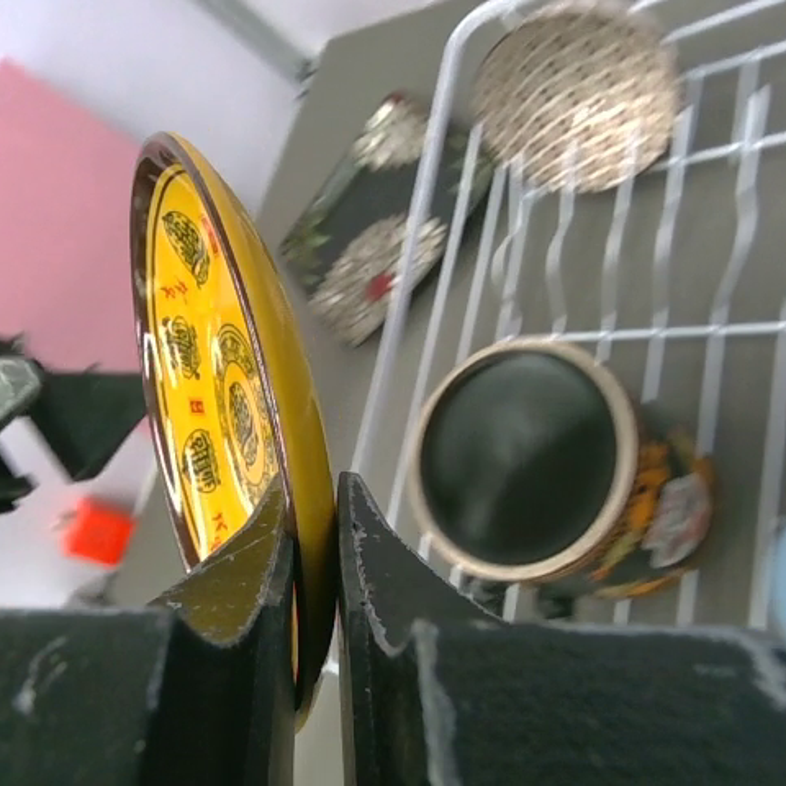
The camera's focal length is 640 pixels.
grip width for the cup near (547,478) ... 91 millimeters
deeper object, the cup near (547,478) vs the amber-yellow plate near (234,416) ... The cup
dist the amber-yellow plate near (234,416) to the cup near (547,478) ... 130 millimeters
